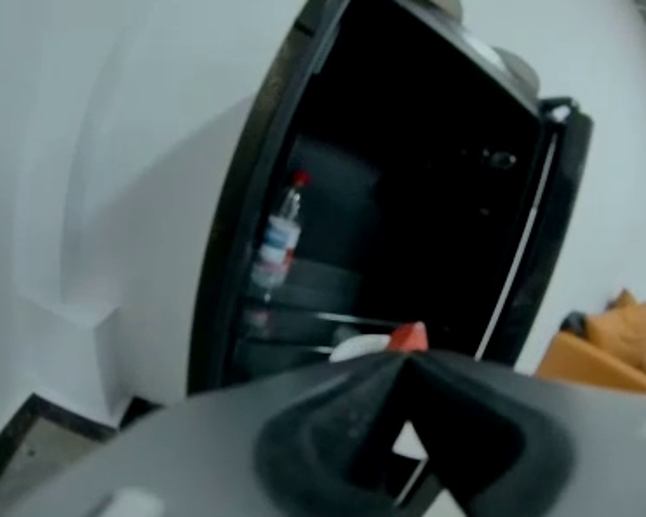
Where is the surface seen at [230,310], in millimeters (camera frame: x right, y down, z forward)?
(-85, 48, 248)

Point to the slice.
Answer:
[408, 335]

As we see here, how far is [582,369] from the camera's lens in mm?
723

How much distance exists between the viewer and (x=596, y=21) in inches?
17.76

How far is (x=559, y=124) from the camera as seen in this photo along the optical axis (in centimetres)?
24.7

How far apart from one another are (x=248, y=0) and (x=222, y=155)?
347mm

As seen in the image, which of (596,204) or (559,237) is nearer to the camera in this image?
(559,237)

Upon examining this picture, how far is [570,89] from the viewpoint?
554 mm

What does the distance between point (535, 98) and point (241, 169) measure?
0.378 metres

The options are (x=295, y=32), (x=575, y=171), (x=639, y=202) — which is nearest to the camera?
(x=295, y=32)

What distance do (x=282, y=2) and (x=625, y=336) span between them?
180.9 cm

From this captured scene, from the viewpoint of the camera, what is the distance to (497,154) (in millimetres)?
302

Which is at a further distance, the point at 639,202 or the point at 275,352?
the point at 639,202

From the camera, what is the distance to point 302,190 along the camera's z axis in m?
0.523

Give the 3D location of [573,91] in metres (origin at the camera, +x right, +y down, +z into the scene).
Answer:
(0.901, -0.624, 0.557)

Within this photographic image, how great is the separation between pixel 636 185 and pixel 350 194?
170.5cm

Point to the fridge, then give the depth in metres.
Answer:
(404, 194), 0.526 metres

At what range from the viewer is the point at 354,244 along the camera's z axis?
575 mm

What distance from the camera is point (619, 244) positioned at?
849mm
